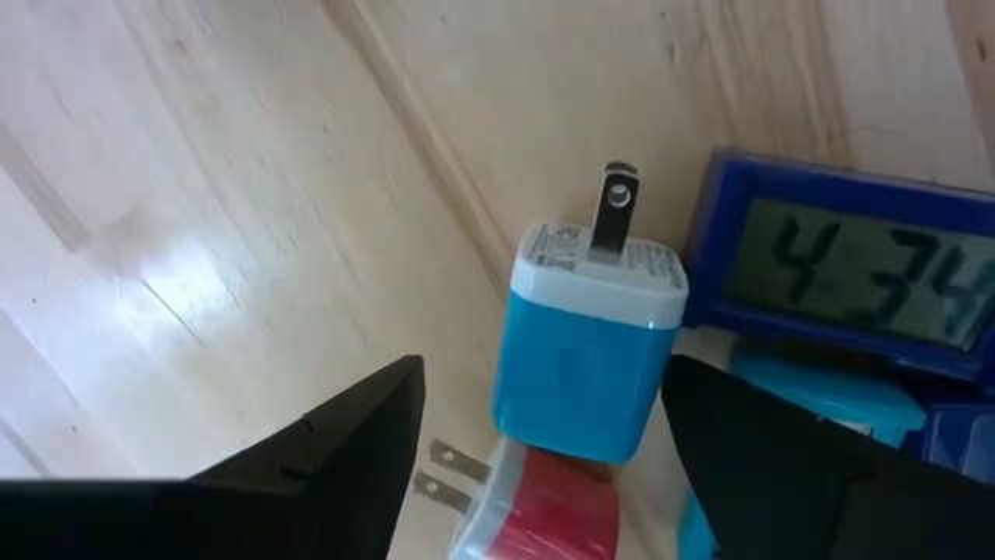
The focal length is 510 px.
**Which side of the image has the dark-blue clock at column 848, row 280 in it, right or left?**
right

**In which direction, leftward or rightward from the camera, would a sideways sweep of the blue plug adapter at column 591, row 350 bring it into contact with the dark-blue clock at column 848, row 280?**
rightward

